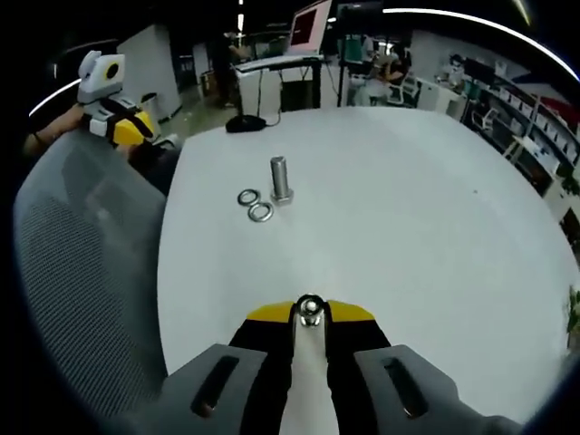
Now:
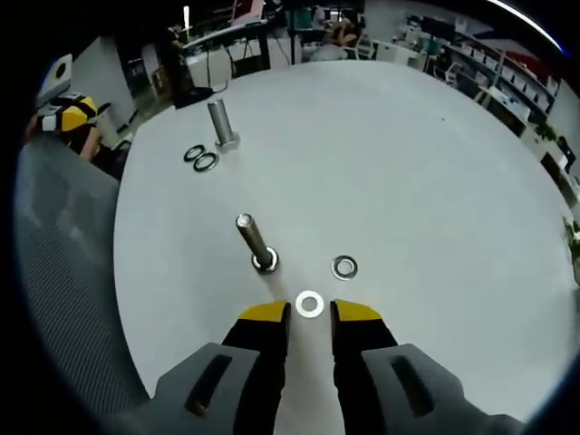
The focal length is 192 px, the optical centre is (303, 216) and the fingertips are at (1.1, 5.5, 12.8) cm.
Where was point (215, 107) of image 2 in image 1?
[277, 166]
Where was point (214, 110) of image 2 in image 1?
[276, 168]
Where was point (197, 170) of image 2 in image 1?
[250, 218]
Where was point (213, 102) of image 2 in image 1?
[276, 162]
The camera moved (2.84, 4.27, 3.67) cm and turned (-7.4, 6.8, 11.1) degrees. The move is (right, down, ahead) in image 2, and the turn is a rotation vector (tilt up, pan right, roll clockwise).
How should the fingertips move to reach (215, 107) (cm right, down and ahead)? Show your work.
Same point in image 1: (277, 166)
Lens distortion: too large to triangulate
Estimated depth: about 17.2 cm
Right of the camera: about -9.8 cm
Down from the camera: about -12.1 cm
Offset = (right, down, depth) - fingertips = (-9.8, -12.1, 17.2) - (1.1, 5.5, 12.8) = (-10.9, -17.6, 4.4) cm
Between the fingers? no
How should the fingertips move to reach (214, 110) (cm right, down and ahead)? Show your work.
Same point in image 1: (276, 168)
Lens distortion: too large to triangulate
Estimated depth: about 17.4 cm
Right of the camera: about -10.0 cm
Down from the camera: about -11.9 cm
Offset = (right, down, depth) - fingertips = (-10.0, -11.9, 17.4) - (1.1, 5.5, 12.8) = (-11.1, -17.4, 4.6) cm
Between the fingers? no
